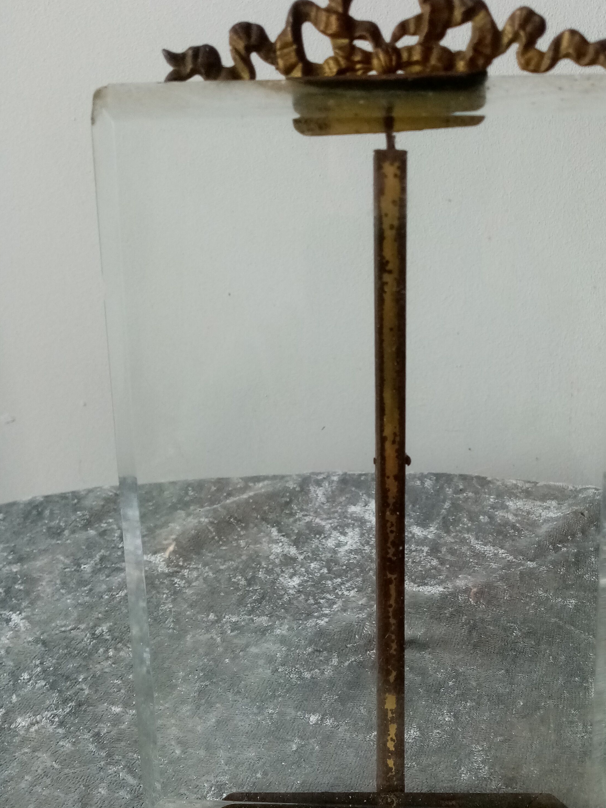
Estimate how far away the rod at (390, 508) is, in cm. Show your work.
Edges: (390, 143), (395, 792)
True size ≈ 15.4 cm
Apparent size = √((395 − 390)² + (792 − 143)²) = 649 px
Focal length ≈ 860 px
Depth = focal length × true size ÷ apparent size = 860 × 15.4 ÷ 649 = 20.4 cm
